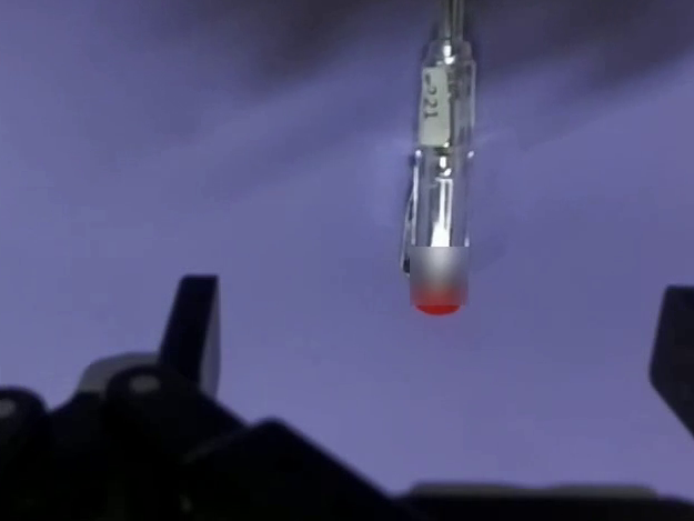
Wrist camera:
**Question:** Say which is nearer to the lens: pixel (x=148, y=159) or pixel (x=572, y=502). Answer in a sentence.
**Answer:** Out of pixel (x=148, y=159) and pixel (x=572, y=502), closest to the camera is pixel (x=572, y=502).

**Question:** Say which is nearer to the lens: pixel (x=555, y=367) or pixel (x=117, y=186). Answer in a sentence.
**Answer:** Out of pixel (x=555, y=367) and pixel (x=117, y=186), closest to the camera is pixel (x=117, y=186).

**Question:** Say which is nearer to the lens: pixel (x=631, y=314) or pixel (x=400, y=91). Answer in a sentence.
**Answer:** Out of pixel (x=631, y=314) and pixel (x=400, y=91), closest to the camera is pixel (x=400, y=91).

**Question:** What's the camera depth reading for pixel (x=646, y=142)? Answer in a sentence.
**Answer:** The estimated depth of pixel (x=646, y=142) from the camera is 9.2 in.

